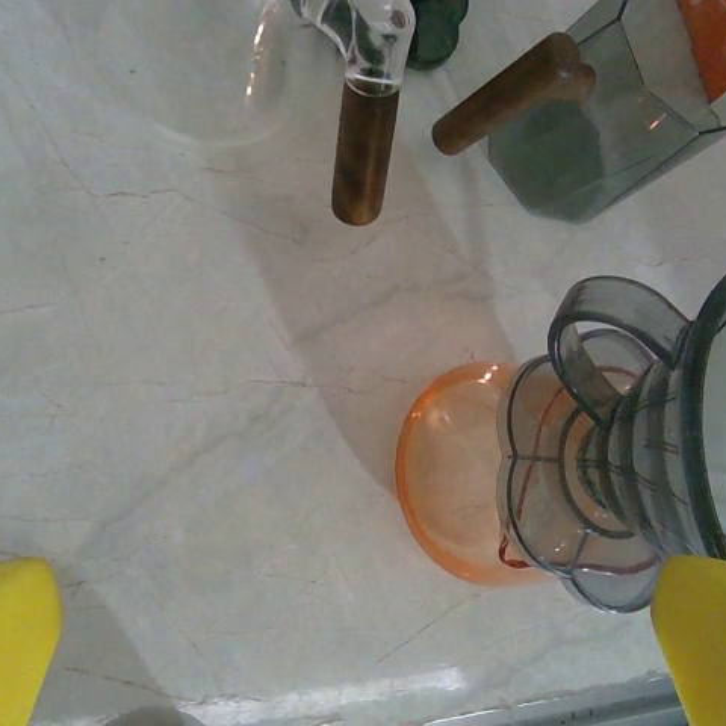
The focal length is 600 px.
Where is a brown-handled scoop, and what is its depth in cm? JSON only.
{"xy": [549, 71], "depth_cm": 23.5}
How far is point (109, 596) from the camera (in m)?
0.223
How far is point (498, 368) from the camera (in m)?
0.306
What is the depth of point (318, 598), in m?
0.252
